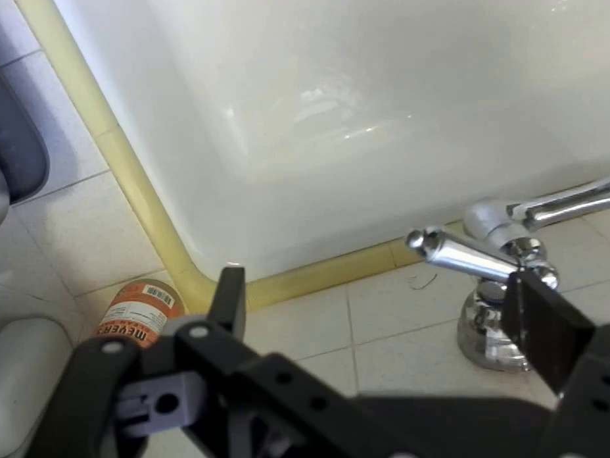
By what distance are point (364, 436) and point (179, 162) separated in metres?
0.452

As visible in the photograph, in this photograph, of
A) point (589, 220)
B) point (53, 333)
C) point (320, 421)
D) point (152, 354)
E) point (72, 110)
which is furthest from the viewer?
point (53, 333)

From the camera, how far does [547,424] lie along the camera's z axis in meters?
0.079

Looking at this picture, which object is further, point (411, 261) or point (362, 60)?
point (362, 60)

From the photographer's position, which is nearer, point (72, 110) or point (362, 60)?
point (72, 110)

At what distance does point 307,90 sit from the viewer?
564mm

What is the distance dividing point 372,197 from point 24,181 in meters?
0.322

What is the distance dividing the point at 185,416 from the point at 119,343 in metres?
0.024

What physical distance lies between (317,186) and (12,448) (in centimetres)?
39.3

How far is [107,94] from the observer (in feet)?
1.365

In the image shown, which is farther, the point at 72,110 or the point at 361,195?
the point at 361,195

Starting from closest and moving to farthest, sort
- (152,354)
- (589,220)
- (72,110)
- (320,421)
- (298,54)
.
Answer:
(320,421), (152,354), (72,110), (589,220), (298,54)

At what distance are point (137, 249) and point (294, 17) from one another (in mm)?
301

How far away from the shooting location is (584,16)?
0.533 meters

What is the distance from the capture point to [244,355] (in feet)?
0.330

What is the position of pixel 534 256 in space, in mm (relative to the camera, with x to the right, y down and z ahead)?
(120, 15, 260)

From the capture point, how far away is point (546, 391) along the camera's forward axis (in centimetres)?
30.2

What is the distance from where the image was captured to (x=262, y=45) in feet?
1.778

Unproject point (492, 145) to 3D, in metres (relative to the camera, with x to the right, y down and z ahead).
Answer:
(0.191, -0.085, 0.506)

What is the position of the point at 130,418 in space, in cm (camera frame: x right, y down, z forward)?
(-3.9, 4.2, 10.4)

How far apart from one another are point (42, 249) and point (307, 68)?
13.53 inches

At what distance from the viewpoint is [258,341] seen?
1.453 ft

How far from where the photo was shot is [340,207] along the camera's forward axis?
1.686ft
